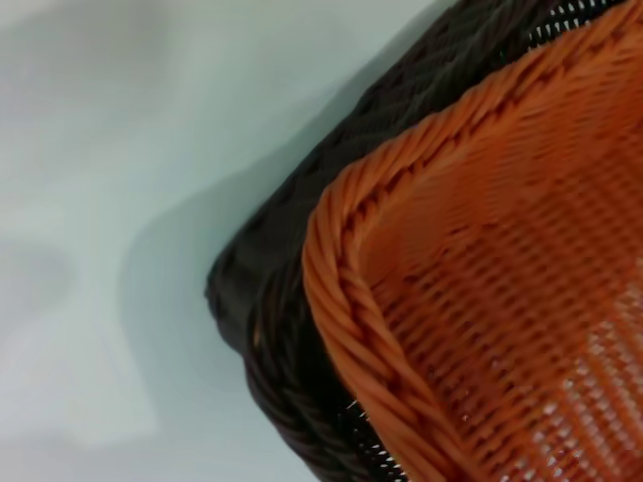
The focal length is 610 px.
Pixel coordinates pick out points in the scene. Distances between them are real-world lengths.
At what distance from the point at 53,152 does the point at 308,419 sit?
0.455 feet

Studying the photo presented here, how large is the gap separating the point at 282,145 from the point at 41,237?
11.8cm

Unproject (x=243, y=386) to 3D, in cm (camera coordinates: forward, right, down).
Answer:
(32.3, -4.5, 7.6)

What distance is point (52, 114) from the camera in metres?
0.23

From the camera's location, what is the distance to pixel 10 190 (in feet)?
0.74

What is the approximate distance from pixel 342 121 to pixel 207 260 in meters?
0.10

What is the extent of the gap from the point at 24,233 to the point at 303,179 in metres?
0.12

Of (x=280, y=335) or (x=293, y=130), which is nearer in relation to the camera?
(x=280, y=335)

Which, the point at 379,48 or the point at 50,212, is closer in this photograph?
the point at 50,212

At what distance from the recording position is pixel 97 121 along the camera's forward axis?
240mm

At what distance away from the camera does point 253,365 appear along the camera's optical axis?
0.713 feet

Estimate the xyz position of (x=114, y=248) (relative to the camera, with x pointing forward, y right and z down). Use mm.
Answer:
(257, -90, 3)

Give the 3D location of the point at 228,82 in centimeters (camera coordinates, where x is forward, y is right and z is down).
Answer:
(27.4, -4.5, -7.2)

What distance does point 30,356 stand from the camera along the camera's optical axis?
0.24 m

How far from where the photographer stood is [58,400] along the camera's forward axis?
0.26 m

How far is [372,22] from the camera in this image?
319 millimetres

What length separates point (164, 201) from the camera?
26.7 centimetres

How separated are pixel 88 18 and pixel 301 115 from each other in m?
0.11

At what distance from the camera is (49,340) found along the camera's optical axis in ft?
0.82

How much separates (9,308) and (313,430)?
12.5 centimetres
